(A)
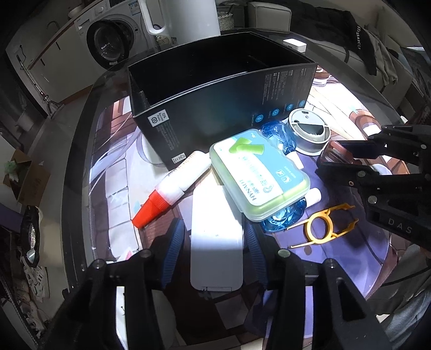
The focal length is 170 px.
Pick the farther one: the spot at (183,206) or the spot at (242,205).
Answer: spot at (183,206)
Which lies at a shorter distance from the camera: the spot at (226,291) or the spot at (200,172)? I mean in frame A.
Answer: spot at (226,291)
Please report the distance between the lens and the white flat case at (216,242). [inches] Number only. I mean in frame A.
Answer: 4.7
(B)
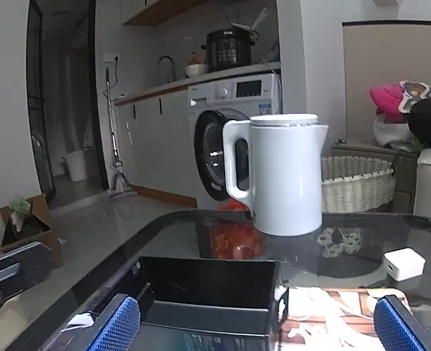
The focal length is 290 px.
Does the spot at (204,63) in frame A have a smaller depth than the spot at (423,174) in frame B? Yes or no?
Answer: Yes.
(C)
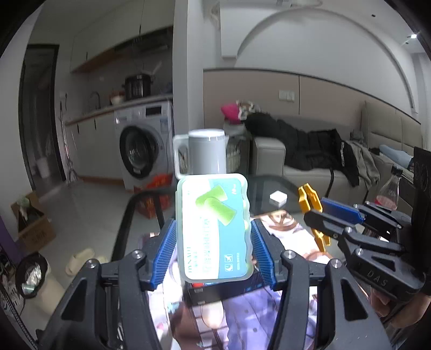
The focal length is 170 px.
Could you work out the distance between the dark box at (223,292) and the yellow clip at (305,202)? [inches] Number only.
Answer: 7.4
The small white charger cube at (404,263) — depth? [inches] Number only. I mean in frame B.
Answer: 13.1
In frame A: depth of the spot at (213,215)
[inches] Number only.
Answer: 5.1
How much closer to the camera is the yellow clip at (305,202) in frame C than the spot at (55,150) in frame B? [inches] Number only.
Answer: 116.3
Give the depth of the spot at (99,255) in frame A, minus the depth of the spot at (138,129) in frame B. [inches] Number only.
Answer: -86.6
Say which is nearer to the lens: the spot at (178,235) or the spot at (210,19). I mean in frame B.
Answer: spot at (178,235)
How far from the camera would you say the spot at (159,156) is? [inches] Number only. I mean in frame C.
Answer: 53.1
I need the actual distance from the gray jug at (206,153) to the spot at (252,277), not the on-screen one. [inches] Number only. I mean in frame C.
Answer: 16.1
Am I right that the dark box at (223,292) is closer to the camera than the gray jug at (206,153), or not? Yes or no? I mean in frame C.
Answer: Yes.
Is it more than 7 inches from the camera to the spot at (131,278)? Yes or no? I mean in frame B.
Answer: Yes.
